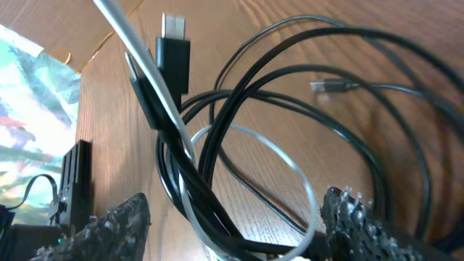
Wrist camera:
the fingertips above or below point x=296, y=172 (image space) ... Below.
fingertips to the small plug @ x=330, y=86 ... 7.1 inches.
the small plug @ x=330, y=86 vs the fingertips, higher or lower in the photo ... Higher.
